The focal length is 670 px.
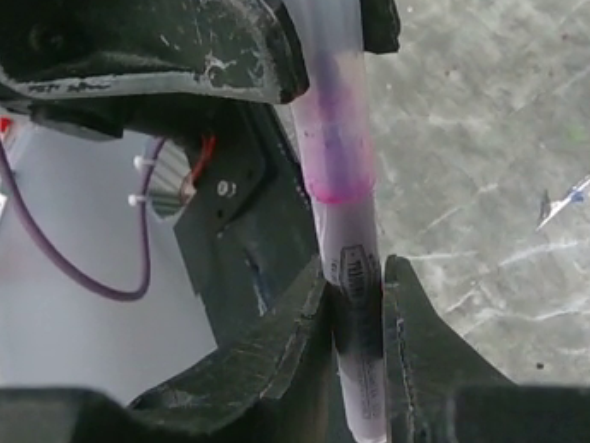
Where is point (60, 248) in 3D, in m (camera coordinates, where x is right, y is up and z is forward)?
(-0.228, -0.026, 0.696)

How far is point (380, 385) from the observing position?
0.467 feet

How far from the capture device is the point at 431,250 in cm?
33.3

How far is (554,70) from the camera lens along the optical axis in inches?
11.33

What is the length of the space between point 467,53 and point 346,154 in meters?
0.247

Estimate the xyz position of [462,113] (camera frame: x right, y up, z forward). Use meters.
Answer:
(0.084, 0.054, 0.327)

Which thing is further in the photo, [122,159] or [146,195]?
[122,159]

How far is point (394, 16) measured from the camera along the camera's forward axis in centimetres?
9.6

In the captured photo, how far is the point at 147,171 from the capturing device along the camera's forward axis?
0.565m

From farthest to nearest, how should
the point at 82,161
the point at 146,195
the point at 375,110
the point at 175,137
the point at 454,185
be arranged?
the point at 82,161, the point at 146,195, the point at 175,137, the point at 375,110, the point at 454,185

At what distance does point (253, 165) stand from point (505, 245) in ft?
0.650

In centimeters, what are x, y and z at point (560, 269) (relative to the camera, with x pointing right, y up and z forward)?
(11.3, -2.1, 27.7)

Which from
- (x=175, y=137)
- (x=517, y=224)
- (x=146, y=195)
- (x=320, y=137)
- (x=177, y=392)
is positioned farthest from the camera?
(x=146, y=195)

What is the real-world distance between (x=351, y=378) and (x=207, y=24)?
0.078 m

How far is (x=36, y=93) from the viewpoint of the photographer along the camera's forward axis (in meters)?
0.142

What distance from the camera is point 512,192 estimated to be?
300 millimetres

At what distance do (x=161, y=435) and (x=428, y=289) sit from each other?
29.7 centimetres

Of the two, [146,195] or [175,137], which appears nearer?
[175,137]

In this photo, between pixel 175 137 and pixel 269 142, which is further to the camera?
pixel 175 137

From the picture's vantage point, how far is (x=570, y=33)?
0.284m

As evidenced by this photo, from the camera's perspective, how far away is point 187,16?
4.08 inches

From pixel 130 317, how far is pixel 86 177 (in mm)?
176

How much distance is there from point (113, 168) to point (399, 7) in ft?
1.135
